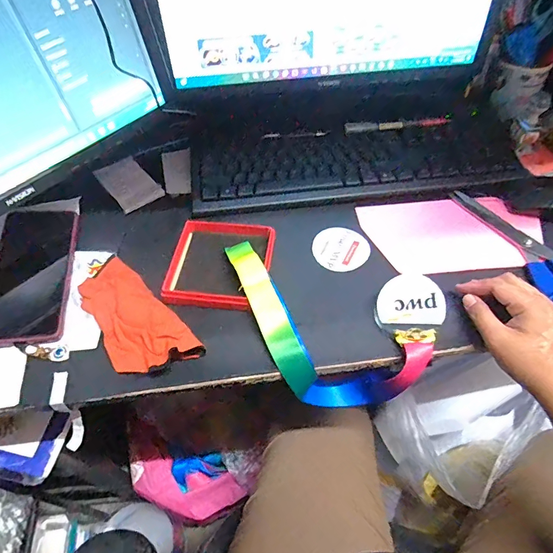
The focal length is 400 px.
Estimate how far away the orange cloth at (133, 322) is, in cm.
41.9
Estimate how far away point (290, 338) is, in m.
0.387
